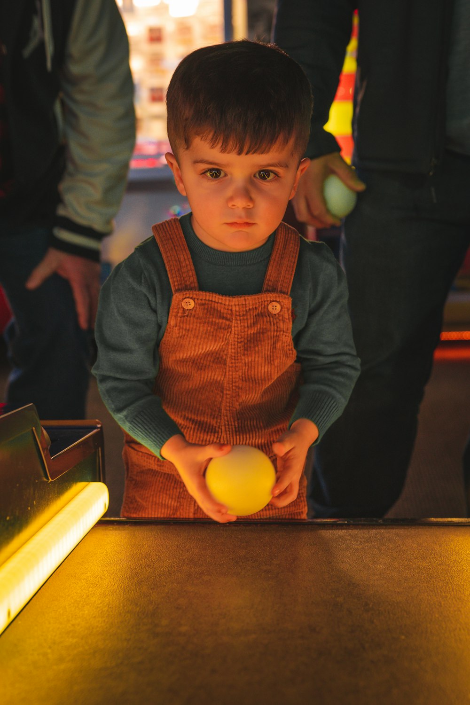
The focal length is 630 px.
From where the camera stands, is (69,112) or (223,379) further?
(69,112)

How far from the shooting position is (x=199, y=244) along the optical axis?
0.88m

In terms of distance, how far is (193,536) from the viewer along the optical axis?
0.67 metres

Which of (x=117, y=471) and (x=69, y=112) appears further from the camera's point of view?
(x=117, y=471)

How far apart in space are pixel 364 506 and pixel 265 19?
291 centimetres

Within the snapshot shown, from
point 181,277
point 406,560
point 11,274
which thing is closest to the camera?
point 406,560

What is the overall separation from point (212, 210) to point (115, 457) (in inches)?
55.5

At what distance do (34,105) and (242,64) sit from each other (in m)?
0.71

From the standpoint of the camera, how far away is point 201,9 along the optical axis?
11.4 ft

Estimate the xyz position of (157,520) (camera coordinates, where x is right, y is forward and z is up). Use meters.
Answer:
(-0.09, 0.69, -0.19)

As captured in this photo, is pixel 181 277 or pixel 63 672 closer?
pixel 63 672

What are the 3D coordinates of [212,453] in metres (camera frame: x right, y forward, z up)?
(-0.03, 0.72, -0.12)

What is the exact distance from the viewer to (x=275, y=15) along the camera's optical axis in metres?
1.20

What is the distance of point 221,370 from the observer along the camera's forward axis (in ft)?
2.91

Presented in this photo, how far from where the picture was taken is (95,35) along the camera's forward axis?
1352 mm

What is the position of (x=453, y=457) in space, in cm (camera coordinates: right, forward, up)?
(71, 204, -34)

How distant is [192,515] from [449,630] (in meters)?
0.48

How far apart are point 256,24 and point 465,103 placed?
260 centimetres

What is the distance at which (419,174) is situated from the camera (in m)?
1.14

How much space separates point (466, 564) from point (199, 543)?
0.87 feet

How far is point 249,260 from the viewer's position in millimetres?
885

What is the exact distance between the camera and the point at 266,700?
43 centimetres

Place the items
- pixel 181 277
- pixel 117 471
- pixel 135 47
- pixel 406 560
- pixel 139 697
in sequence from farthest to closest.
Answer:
1. pixel 135 47
2. pixel 117 471
3. pixel 181 277
4. pixel 406 560
5. pixel 139 697
